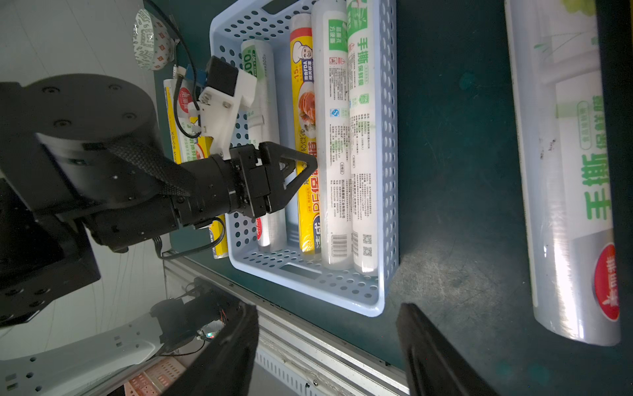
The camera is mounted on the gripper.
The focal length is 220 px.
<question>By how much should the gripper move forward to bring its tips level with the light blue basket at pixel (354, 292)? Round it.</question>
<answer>around 11 cm</answer>
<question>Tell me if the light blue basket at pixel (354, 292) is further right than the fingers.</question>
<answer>yes</answer>
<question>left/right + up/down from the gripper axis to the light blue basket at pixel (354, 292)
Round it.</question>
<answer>right 3 cm; down 11 cm</answer>
